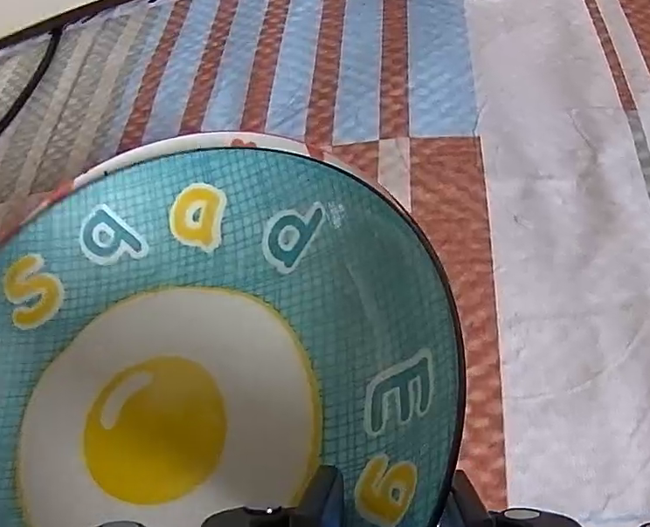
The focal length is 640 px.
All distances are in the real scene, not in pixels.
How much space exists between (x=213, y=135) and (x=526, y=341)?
0.409ft

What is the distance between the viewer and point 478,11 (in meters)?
0.318

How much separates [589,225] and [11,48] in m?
0.410

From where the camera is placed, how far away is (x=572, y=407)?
0.644 feet

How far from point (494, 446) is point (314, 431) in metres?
0.061

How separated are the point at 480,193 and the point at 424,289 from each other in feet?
0.329

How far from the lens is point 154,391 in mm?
196

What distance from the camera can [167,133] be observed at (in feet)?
1.042

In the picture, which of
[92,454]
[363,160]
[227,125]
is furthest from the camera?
[227,125]

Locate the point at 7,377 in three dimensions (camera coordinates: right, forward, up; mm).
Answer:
(-111, 204, -36)

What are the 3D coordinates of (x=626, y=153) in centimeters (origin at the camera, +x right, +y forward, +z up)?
(12.3, 24.6, 4.8)

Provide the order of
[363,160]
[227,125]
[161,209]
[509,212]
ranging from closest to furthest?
1. [161,209]
2. [509,212]
3. [363,160]
4. [227,125]

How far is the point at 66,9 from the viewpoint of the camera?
40.3 centimetres

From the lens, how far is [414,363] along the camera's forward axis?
161mm

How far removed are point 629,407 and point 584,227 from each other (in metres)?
0.073

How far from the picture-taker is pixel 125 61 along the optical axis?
366mm

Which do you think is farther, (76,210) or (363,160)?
(363,160)

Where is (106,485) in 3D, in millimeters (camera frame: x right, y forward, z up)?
(-68, 183, -66)

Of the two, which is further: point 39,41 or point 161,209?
point 39,41

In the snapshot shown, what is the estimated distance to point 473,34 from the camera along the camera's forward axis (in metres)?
0.307

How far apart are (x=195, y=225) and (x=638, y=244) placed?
0.519 ft

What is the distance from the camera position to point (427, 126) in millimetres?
277

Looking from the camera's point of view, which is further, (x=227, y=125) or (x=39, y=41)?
(x=39, y=41)
